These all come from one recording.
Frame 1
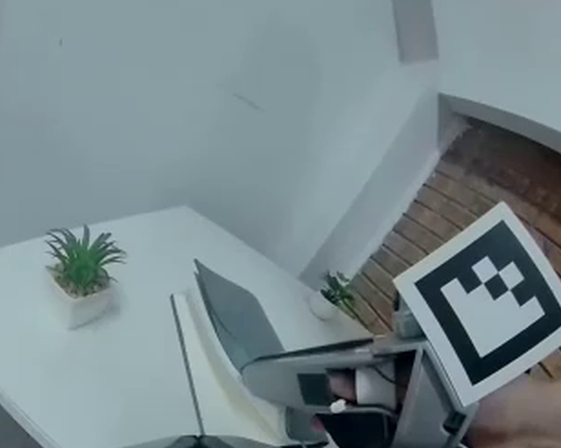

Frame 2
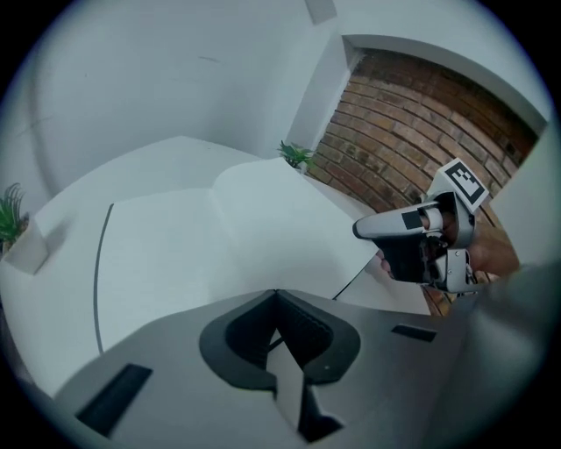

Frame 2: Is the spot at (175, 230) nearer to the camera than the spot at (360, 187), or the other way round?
The spot at (175, 230).

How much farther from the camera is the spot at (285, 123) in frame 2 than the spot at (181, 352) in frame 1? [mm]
273 mm.

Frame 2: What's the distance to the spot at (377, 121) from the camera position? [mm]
388 mm.

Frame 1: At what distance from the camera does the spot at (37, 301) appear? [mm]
184 mm.

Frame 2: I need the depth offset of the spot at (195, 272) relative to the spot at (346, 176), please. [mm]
-451 mm.

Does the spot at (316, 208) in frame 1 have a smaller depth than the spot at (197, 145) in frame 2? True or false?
False.

